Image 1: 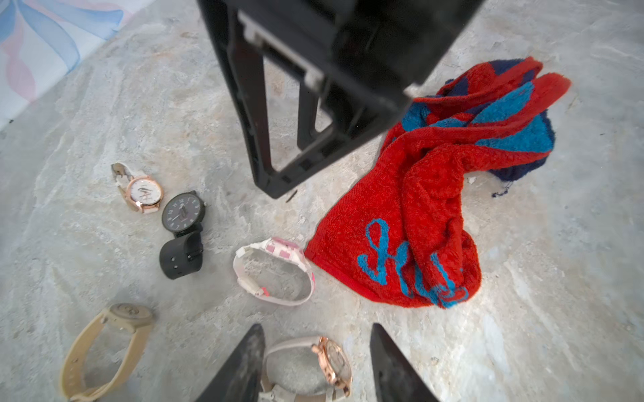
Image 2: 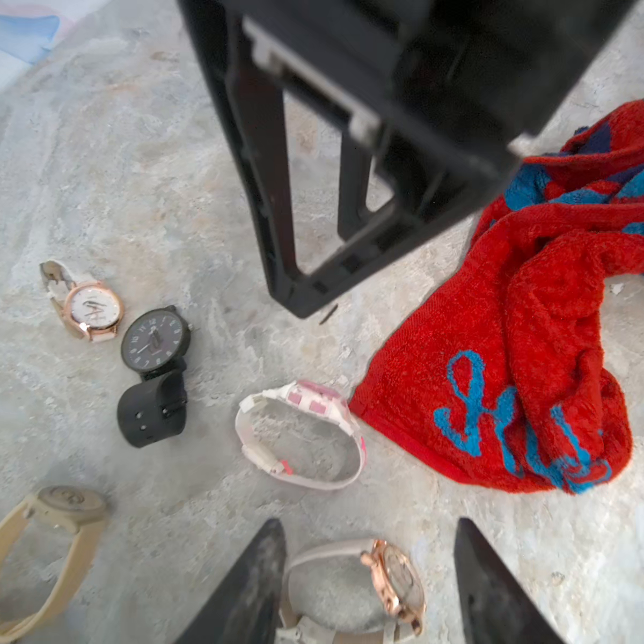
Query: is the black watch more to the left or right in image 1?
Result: left
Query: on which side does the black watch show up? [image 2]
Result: left
